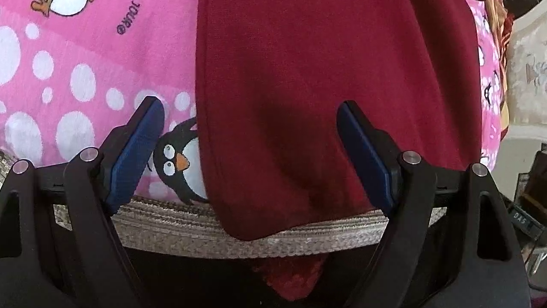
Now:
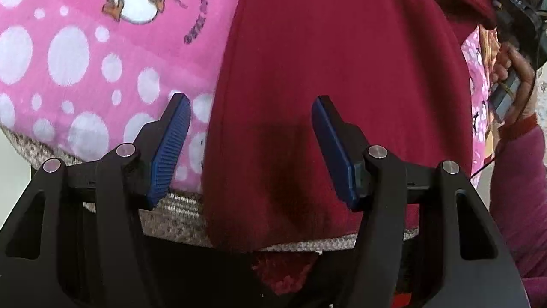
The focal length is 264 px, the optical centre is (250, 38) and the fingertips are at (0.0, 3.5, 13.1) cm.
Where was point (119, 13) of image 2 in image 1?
[48, 8]
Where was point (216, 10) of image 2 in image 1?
out of view
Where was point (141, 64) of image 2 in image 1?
[72, 59]
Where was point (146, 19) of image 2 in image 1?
[75, 11]
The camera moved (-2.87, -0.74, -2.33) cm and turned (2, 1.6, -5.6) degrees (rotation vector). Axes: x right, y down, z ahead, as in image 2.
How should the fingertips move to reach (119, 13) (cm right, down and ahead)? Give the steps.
In image 1: (48, 8)
Lens distortion: too large to triangulate
Estimated depth ≈ 11.1 cm
Right of the camera ≈ -6.0 cm
Down from the camera ≈ -1.2 cm
Offset = (right, down, depth) - fingertips = (-6.0, -1.2, 11.1) - (0.0, 3.5, 13.1) = (-6.0, -4.7, -2.0) cm
Between the fingers? no
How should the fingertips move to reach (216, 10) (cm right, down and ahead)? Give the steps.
In image 1: out of view, so can't triangulate
Estimated depth ≈ 14.2 cm
Right of the camera = (x - centre x) × depth / focal length = (216 - 250) × 14.2 / 264 = -1.8 cm
Down from the camera = (y - centre y) × depth / focal length = (10 - 38) × 14.2 / 264 = -1.5 cm
Offset = (right, down, depth) - fingertips = (-1.8, -1.5, 14.2) - (0.0, 3.5, 13.1) = (-1.8, -5.0, 1.1) cm
Between the fingers? no
